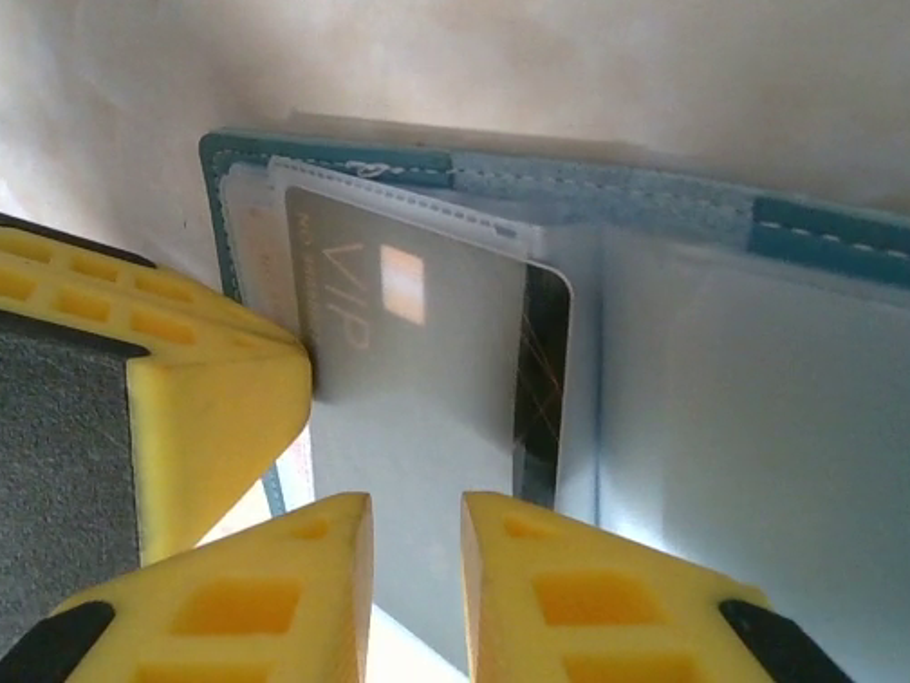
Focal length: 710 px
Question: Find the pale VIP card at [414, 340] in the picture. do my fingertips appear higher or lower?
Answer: lower

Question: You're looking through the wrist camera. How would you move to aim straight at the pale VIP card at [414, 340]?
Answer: 0.0 cm left / 1.4 cm up

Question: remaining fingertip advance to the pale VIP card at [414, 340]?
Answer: 2.3 cm

